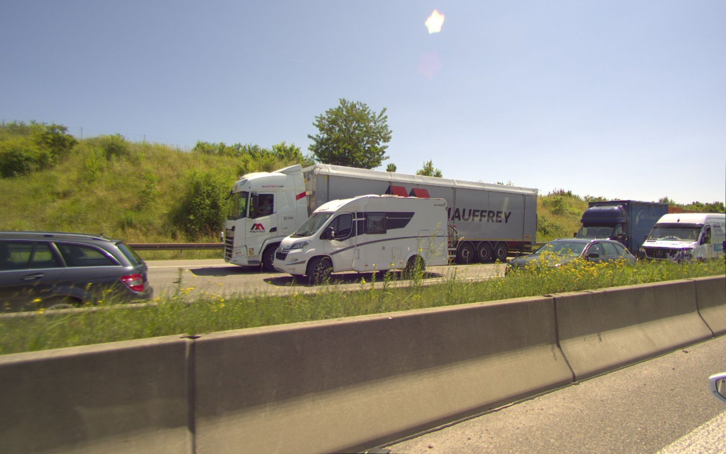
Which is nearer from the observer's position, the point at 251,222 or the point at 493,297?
the point at 493,297

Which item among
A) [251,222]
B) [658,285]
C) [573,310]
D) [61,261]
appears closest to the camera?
[573,310]

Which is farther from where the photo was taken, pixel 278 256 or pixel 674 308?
pixel 278 256

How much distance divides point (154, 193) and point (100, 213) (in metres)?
4.16

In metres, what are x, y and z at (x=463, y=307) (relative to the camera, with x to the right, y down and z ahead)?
(0.86, 0.66, 3.29)

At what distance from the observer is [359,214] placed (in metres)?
11.5

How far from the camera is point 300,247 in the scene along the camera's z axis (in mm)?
10709

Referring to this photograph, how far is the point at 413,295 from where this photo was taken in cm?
411

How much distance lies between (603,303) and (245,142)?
121ft

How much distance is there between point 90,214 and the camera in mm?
20757

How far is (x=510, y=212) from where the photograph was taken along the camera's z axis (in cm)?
2027

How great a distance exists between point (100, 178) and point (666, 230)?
31.8m

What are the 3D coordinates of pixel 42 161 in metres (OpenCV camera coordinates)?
(-20.85, -4.22, 24.05)

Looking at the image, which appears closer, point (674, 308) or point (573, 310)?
point (573, 310)

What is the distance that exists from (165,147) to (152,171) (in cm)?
449

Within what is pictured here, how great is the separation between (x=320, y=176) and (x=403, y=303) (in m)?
11.1

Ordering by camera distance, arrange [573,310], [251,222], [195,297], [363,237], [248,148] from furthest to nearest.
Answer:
[248,148] > [251,222] > [363,237] > [195,297] > [573,310]

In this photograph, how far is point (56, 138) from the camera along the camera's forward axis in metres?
24.6

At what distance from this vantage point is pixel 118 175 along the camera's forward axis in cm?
2477

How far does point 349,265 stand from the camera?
11.4 m

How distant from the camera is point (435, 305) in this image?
10.3 ft

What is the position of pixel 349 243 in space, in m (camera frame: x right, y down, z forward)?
(-0.48, 0.42, 11.37)

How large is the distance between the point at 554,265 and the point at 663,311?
1.76 meters
